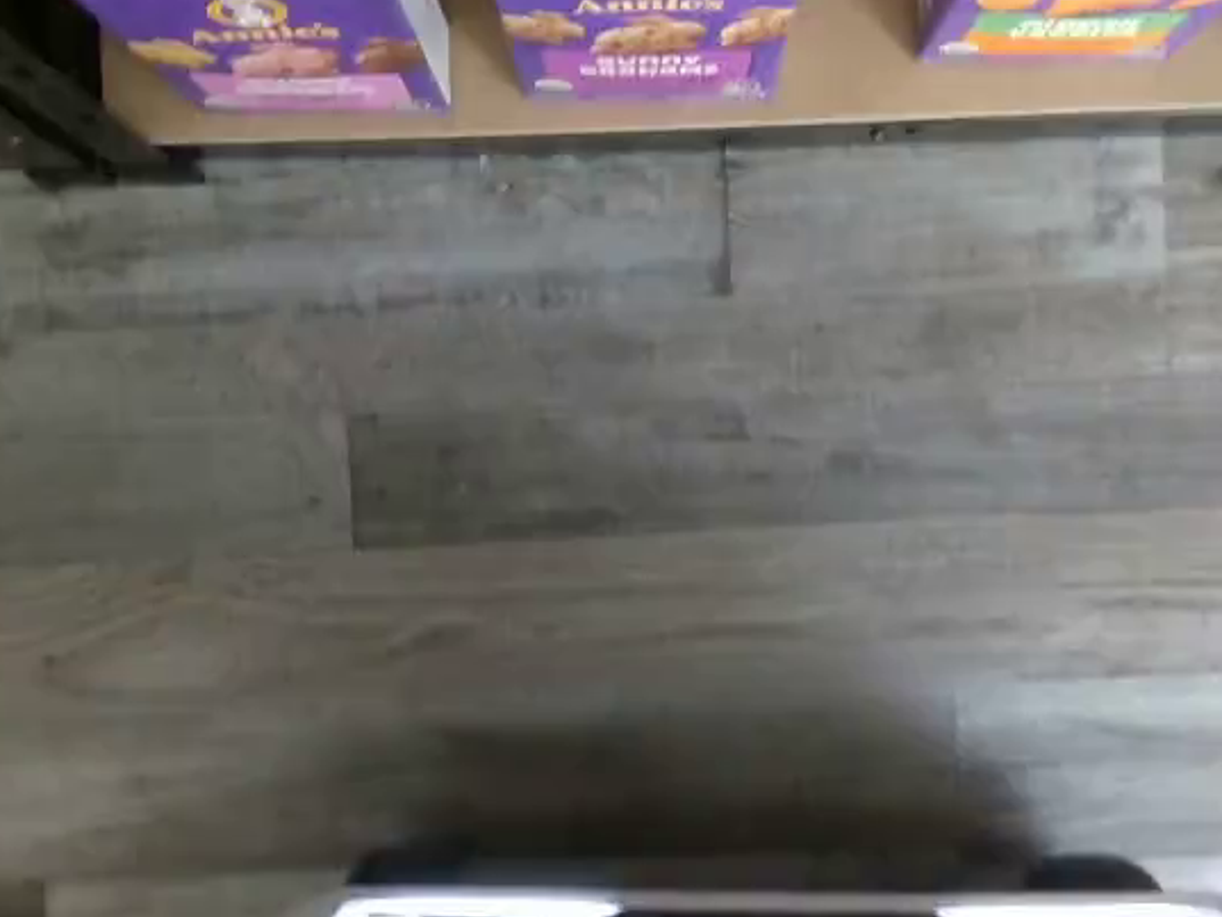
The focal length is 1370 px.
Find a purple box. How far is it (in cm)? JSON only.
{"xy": [310, 48], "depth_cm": 65.0}
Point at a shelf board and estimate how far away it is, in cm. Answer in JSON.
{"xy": [849, 69], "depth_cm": 77.1}
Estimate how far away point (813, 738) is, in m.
0.840
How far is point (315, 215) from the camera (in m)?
0.847
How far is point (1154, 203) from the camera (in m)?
0.837
